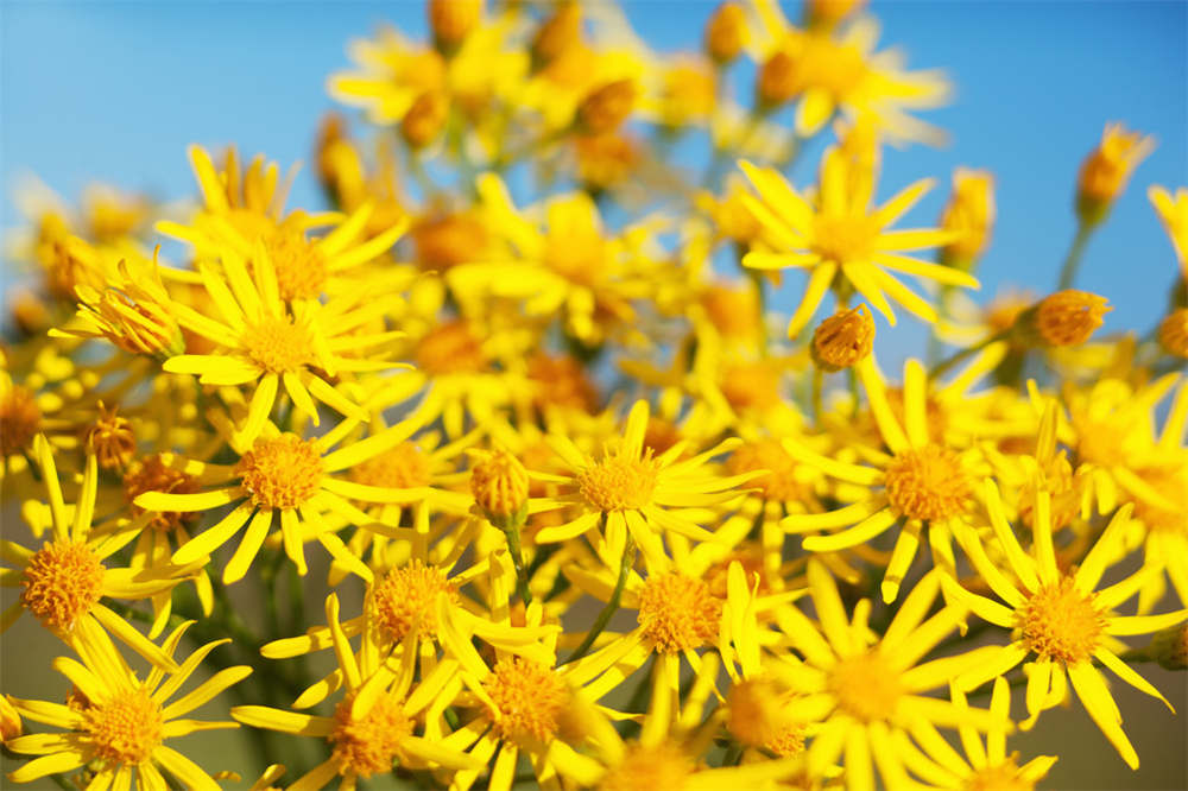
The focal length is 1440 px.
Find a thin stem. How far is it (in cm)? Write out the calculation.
Position in the image: (610, 602)
Edge pixels: (575, 660), (634, 542)
Size in the image = sqrt((634 - 575)^2 + (660 - 542)^2) = 132 px
Real size: about 1.0 cm
Distance = focal length * real size / size in the image = 1440 * 1.0 / 132 = 10.9 cm
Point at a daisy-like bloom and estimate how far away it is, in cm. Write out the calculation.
Position in the image: (280, 494)
Edge pixels: (147, 513), (418, 425)
Size in the image = sqrt((418 - 147)^2 + (513 - 425)^2) = 285 px
Real size: about 2.3 cm
Distance = focal length * real size / size in the image = 1440 * 2.3 / 285 = 11.6 cm
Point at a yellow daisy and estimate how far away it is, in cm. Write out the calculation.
Position in the image: (845, 239)
Edge pixels: (745, 198), (978, 286)
Size in the image = sqrt((978 - 745)^2 + (286 - 198)^2) = 249 px
Real size: about 2.4 cm
Distance = focal length * real size / size in the image = 1440 * 2.4 / 249 = 13.9 cm
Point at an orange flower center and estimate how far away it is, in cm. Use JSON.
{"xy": [62, 583], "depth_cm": 11.6}
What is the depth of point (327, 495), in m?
0.120
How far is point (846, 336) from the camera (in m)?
0.123
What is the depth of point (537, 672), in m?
0.110
